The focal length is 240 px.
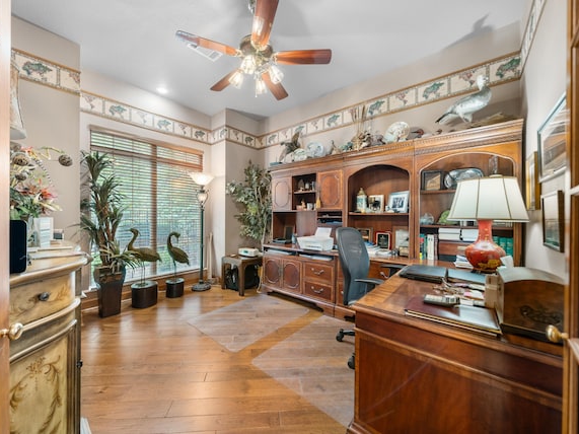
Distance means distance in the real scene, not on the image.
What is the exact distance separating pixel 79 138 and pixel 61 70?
68 cm

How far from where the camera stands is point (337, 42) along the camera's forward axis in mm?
2479

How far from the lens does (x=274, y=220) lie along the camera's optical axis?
3.90 meters

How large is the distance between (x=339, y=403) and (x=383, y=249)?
180cm

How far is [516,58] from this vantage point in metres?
2.31

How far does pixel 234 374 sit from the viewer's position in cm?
178

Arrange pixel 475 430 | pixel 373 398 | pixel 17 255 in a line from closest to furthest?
pixel 17 255 < pixel 475 430 < pixel 373 398

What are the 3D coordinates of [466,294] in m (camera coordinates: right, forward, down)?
(0.93, 1.29, 0.41)

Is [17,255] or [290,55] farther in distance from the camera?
[290,55]

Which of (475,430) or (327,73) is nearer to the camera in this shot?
(475,430)

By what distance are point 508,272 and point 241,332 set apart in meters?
2.22

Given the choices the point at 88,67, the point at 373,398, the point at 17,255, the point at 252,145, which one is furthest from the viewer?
the point at 252,145

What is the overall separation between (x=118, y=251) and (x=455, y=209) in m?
3.35

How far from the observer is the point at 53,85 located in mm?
2320

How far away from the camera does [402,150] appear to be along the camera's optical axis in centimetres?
264

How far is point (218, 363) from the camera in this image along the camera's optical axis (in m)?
1.91

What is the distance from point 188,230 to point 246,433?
3.16 metres

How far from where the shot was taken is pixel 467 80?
2581mm

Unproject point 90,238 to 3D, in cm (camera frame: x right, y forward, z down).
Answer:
(-242, 273, 27)

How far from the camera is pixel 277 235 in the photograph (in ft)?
12.9

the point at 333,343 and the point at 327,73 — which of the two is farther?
the point at 327,73

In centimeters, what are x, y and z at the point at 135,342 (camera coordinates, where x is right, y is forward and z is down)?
(-147, 215, 119)

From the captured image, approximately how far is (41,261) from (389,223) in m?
3.11
